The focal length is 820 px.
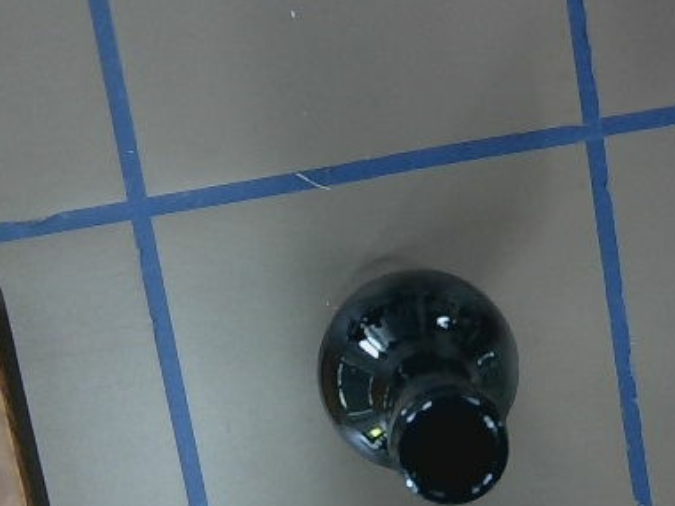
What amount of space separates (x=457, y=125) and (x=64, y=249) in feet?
0.70

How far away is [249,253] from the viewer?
0.44 m

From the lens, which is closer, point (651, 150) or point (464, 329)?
point (464, 329)

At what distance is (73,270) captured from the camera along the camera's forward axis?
0.44 meters

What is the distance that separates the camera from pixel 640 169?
17.09 inches

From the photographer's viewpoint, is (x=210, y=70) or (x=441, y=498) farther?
(x=210, y=70)

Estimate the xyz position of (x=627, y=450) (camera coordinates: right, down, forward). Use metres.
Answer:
(0.161, 0.109, 0.441)

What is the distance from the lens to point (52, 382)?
17.55 inches

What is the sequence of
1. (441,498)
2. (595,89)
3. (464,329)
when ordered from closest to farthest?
(441,498), (464,329), (595,89)

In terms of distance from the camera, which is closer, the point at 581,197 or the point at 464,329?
the point at 464,329

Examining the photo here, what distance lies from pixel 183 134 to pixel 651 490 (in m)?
0.32

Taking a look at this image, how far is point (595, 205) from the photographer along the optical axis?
0.43 m

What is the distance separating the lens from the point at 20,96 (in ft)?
1.45

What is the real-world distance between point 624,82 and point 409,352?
0.25 meters

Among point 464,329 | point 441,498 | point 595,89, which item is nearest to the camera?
point 441,498

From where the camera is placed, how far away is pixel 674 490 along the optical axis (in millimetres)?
441

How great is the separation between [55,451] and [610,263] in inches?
12.36

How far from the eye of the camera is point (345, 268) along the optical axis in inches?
17.32

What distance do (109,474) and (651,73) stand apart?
0.36 meters

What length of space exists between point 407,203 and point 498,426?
0.25m

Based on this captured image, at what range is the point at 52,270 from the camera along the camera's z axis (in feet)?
1.46

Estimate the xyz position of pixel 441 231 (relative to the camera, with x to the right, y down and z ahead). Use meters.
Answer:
(0.055, -0.011, 0.438)

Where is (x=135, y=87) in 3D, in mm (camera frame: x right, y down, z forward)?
(-102, -84, 439)
